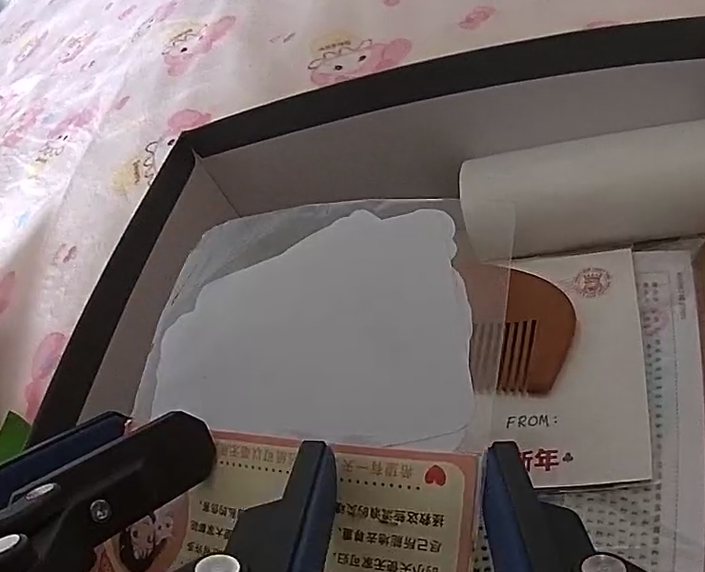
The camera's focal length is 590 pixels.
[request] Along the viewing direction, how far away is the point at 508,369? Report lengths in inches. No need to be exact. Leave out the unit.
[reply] 7
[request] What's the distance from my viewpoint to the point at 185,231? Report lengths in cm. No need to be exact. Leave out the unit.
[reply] 25
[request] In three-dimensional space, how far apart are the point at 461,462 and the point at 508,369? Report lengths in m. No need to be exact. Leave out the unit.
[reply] 0.07
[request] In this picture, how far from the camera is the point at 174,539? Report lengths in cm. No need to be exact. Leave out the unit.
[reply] 14
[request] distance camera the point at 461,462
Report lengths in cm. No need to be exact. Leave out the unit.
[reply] 11
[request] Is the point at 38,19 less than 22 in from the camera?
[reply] Nope
